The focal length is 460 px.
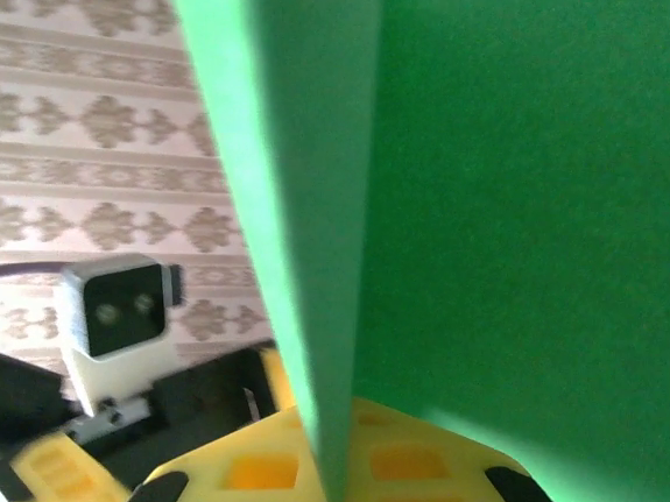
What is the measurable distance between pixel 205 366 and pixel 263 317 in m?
0.488

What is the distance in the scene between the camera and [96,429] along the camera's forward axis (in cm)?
20.3

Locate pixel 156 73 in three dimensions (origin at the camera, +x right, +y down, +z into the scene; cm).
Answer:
(-23.8, -23.7, 59.8)

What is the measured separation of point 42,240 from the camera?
606 mm

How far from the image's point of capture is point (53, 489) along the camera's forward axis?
144mm

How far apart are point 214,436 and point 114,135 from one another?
19.75 inches

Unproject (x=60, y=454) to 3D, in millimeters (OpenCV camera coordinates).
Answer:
(-99, 73, 161)

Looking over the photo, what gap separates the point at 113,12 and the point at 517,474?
680mm

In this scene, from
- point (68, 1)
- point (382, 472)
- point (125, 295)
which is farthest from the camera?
point (68, 1)

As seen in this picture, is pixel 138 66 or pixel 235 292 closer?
pixel 138 66

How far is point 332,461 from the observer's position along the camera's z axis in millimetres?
61

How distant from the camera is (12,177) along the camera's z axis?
57.8 centimetres

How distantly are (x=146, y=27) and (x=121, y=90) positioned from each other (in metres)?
0.088

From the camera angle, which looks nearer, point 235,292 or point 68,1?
point 68,1

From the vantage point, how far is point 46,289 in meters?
0.618

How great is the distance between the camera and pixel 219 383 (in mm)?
242

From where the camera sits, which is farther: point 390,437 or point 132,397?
point 132,397

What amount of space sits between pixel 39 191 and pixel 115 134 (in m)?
0.125

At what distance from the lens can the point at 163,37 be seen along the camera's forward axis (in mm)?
590

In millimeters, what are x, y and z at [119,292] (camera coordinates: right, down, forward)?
(-99, 19, 207)

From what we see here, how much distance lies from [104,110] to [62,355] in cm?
34.9

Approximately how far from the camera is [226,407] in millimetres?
242

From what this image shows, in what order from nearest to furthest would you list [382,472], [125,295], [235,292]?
[382,472], [125,295], [235,292]
